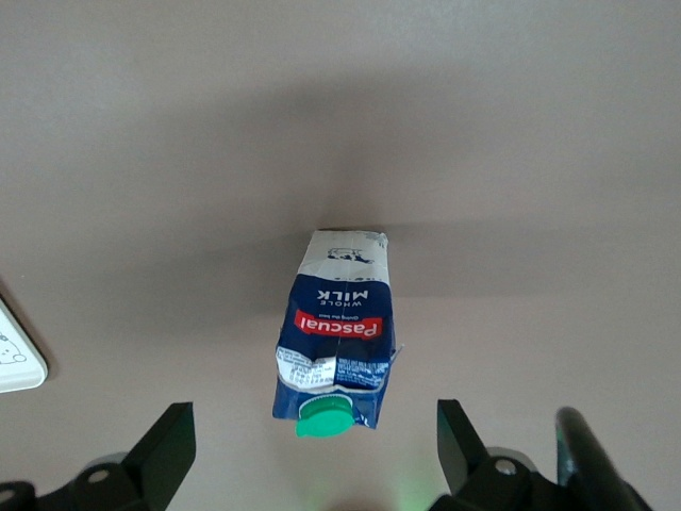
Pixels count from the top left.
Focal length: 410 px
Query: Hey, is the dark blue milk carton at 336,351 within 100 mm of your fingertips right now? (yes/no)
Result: Yes
